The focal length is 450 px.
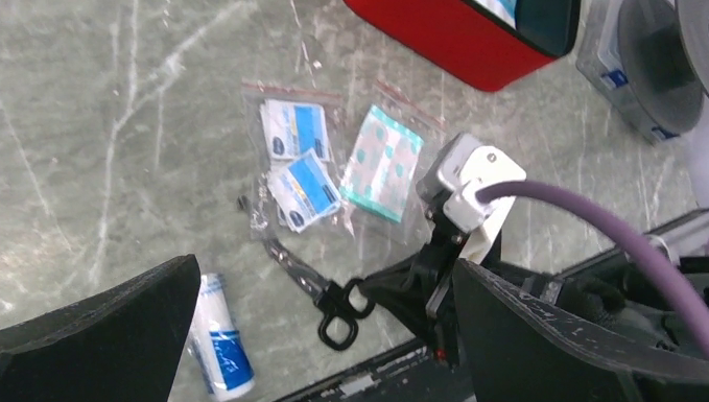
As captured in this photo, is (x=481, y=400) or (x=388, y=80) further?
(x=388, y=80)

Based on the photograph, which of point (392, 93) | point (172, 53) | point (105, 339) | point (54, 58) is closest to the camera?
point (105, 339)

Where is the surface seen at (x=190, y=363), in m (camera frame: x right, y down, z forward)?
(-0.114, 0.113, 0.305)

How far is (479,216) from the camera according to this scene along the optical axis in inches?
8.82

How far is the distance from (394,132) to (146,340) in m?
0.337

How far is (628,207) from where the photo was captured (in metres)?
0.599

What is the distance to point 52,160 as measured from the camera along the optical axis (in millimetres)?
284

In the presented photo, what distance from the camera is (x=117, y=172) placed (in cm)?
30.2

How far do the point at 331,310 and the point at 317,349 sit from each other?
3.2 cm

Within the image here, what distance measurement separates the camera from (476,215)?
22.4 cm

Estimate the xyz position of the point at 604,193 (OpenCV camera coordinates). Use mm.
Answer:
(315, -9, 575)

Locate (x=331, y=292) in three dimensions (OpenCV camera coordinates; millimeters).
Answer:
(-19, 75, 366)

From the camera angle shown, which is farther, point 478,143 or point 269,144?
point 269,144

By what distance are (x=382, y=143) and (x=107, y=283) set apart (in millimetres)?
248

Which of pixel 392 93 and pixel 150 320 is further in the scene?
pixel 392 93

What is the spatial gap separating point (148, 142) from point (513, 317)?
290 millimetres

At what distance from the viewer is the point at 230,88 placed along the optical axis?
1.153ft

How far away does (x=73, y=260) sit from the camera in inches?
11.05

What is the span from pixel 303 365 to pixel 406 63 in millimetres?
296

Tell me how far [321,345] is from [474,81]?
1.010 ft

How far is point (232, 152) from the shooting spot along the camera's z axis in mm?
344

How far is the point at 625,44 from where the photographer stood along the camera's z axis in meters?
0.566

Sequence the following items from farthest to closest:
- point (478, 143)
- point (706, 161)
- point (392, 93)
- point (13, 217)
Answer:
1. point (706, 161)
2. point (392, 93)
3. point (13, 217)
4. point (478, 143)
